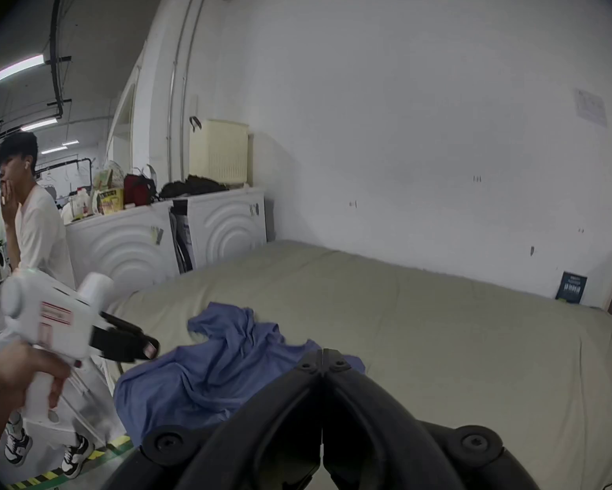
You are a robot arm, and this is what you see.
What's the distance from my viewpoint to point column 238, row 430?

0.048 metres, roughly.

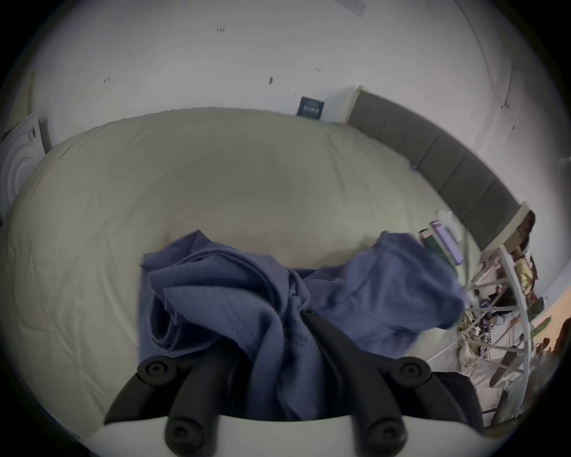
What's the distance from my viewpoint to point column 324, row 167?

0.359 metres, roughly.

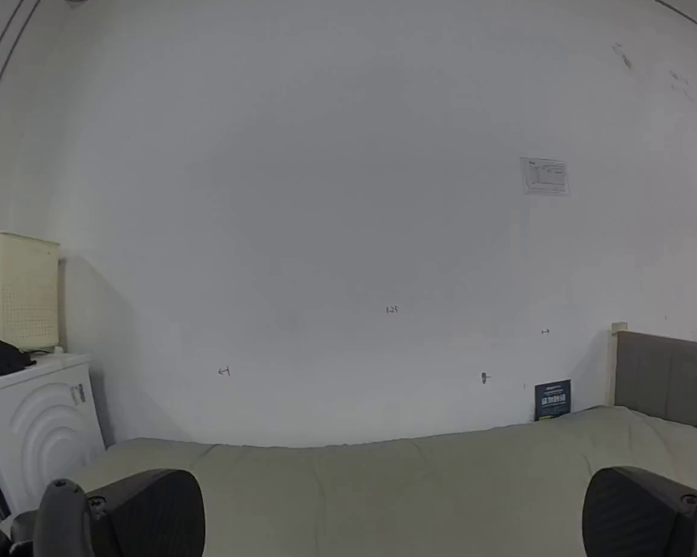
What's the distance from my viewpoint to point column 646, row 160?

1.191 metres, roughly.

